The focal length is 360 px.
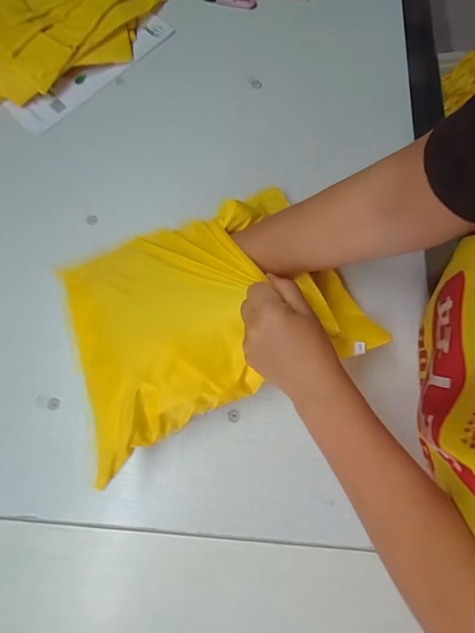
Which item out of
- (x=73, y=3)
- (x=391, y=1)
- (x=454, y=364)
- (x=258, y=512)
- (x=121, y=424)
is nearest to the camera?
(x=454, y=364)

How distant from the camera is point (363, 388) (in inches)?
18.15

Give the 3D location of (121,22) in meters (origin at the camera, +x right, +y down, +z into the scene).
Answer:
(-0.195, -0.493, 0.527)

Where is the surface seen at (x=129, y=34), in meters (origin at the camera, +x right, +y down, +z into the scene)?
(-0.181, -0.471, 0.530)

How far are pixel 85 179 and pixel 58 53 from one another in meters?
0.194

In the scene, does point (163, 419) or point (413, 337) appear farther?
point (413, 337)

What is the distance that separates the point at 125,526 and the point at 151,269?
0.281 metres

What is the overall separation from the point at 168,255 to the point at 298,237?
0.504 ft

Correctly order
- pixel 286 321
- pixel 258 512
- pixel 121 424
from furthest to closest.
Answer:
pixel 258 512 → pixel 121 424 → pixel 286 321

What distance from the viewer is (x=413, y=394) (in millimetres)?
446

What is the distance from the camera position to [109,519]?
0.441 m

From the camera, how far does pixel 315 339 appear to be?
0.306 m

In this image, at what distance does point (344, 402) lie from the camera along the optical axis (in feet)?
0.957

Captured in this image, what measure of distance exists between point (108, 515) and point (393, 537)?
309mm

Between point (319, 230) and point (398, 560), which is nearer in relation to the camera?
point (398, 560)

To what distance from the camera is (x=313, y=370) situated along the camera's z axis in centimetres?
29.7

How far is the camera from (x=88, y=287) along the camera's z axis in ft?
1.361

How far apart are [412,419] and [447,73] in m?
1.191

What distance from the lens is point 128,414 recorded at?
0.361 m

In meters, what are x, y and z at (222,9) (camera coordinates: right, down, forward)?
(-0.027, -0.532, 0.536)

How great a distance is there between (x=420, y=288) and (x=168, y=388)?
31.4 cm

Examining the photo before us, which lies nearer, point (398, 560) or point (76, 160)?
point (398, 560)

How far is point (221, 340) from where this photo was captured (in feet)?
1.185
